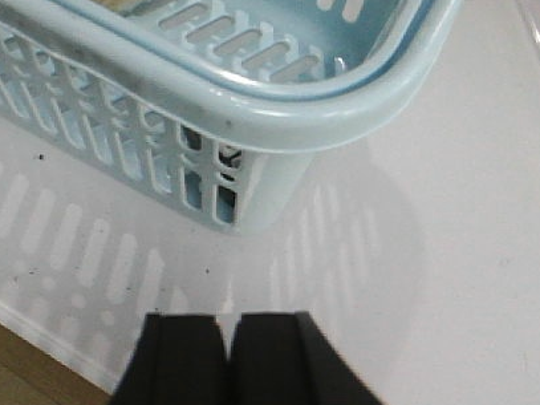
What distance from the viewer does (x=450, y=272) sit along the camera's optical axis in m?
0.40

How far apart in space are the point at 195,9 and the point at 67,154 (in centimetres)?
14.2

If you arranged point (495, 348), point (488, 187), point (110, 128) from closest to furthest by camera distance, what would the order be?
point (110, 128) → point (495, 348) → point (488, 187)

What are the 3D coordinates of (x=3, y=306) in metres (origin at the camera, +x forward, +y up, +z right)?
(0.355, -0.057, -0.148)

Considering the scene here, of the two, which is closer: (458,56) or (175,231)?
(175,231)

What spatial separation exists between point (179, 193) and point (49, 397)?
2.767ft

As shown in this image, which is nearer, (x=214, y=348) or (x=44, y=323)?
(x=214, y=348)

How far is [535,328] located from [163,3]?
12.43 inches

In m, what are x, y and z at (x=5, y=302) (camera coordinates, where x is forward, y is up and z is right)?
(0.356, -0.055, -0.147)

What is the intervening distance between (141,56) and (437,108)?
285 millimetres

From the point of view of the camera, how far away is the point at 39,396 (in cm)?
106.4

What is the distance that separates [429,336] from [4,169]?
26.9 centimetres

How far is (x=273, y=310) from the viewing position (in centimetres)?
37.5

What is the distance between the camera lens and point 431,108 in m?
0.45

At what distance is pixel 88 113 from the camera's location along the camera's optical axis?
0.32 m

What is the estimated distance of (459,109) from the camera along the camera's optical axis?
1.487ft

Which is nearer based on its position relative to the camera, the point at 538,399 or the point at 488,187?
the point at 538,399

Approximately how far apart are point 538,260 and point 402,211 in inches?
3.29

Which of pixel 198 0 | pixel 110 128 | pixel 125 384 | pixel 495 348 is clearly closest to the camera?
pixel 125 384

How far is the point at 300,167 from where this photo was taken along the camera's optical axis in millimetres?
308

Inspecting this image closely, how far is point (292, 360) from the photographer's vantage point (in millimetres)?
101

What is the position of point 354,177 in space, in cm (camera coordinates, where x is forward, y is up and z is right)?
(42.0, 1.6, 5.4)

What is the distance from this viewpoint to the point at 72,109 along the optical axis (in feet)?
1.06
